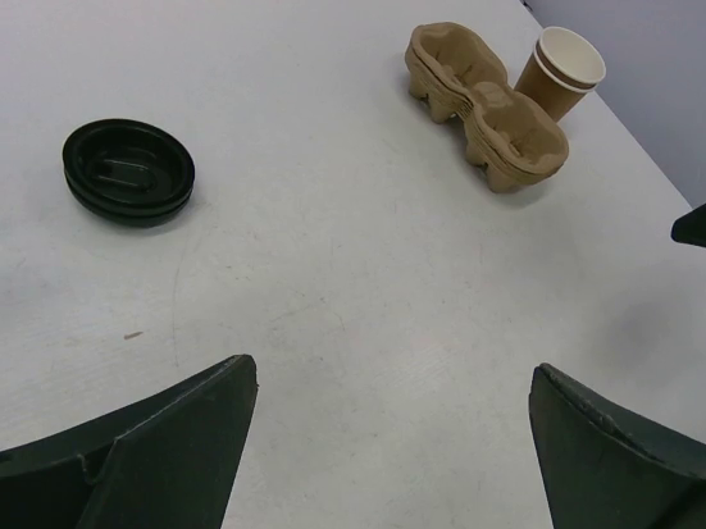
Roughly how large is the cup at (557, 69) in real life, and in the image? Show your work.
Physical size ≈ 7.8 cm
Edges: (533, 50), (587, 93)
Apparent size = √((587 - 533)² + (93 - 50)²) = 69 px
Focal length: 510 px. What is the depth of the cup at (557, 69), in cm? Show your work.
Distance from the camera = focal length · physical size / apparent size = 510 · 7.8 / 69 = 57.7 cm
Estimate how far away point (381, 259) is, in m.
0.471
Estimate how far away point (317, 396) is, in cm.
39.2
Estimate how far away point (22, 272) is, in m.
0.352
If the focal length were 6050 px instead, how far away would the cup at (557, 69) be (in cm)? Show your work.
Distance from the camera = focal length · physical size / apparent size = 6050 · 7.8 / 69 = 683.9 cm
